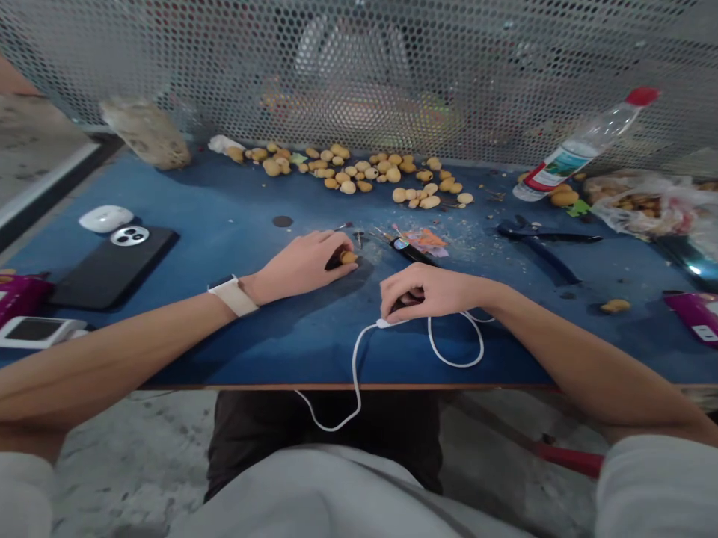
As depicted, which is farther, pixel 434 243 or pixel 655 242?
pixel 655 242

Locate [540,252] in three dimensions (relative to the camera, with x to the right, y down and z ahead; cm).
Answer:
(31.5, -3.8, 41.1)

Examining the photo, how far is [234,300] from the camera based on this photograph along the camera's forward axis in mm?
240

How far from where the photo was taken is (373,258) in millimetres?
363

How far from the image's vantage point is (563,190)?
1.616 ft

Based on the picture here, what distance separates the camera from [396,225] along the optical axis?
1.343ft

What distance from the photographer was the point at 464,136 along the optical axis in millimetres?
528

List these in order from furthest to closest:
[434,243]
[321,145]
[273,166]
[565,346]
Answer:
1. [321,145]
2. [273,166]
3. [434,243]
4. [565,346]

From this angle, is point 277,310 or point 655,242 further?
point 655,242

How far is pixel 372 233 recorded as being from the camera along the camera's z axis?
0.39 meters

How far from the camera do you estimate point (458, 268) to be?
0.37m

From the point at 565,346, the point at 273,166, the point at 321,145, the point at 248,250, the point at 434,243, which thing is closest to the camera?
the point at 565,346

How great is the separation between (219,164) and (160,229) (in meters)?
0.23

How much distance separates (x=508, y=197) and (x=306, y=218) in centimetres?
42.6

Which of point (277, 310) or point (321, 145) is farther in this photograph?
point (321, 145)

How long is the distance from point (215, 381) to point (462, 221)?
1.591 feet

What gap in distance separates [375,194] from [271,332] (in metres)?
0.37

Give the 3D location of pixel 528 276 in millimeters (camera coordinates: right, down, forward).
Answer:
(275, 16, 383)

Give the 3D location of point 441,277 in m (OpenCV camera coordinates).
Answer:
(0.095, 0.013, 0.269)

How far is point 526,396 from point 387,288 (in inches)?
47.65

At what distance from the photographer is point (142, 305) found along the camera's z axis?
282mm

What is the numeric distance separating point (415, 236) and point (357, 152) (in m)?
0.30

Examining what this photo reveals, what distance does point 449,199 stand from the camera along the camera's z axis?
0.47m
